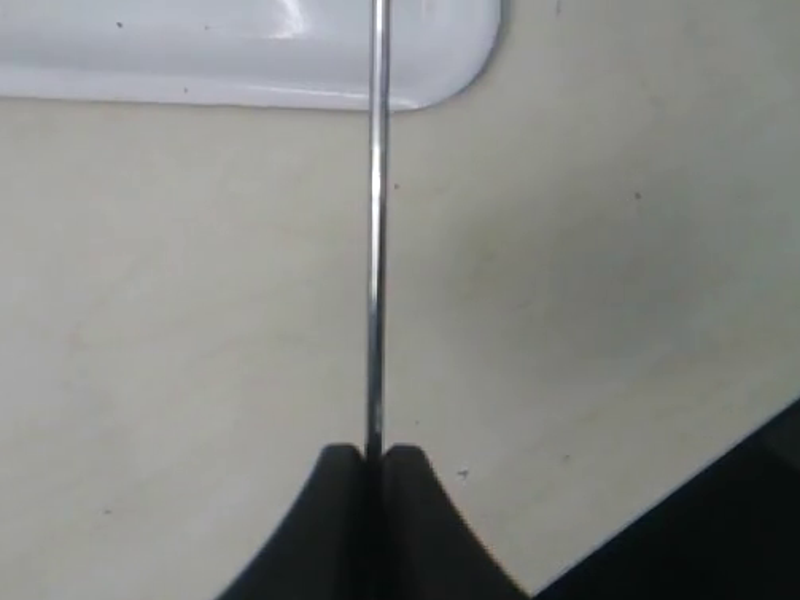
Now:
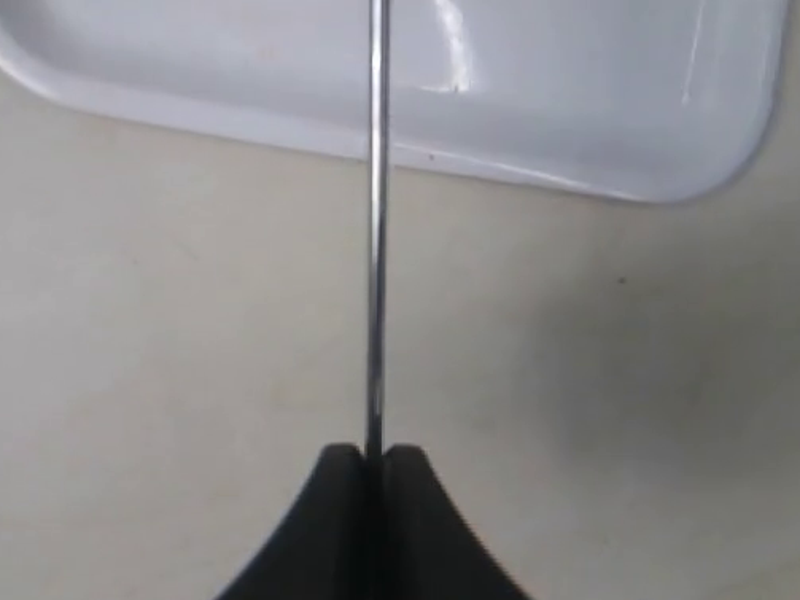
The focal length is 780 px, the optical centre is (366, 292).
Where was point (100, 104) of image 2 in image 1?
out of view
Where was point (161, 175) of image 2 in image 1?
out of view
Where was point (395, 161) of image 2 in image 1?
[154, 99]
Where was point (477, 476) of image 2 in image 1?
[290, 382]
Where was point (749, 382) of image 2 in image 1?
[525, 261]
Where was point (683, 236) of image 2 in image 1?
[443, 137]
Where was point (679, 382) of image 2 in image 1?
[463, 270]
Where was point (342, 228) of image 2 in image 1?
[116, 169]
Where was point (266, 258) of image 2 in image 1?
[43, 207]
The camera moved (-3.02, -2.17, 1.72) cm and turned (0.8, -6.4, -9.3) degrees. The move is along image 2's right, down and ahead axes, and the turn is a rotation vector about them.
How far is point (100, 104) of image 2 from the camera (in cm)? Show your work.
In image 1: out of view, so can't triangulate
Depth by eye: about 16.8 cm
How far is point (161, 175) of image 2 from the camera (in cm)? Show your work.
In image 1: out of view, so can't triangulate
Depth by eye: about 18.2 cm
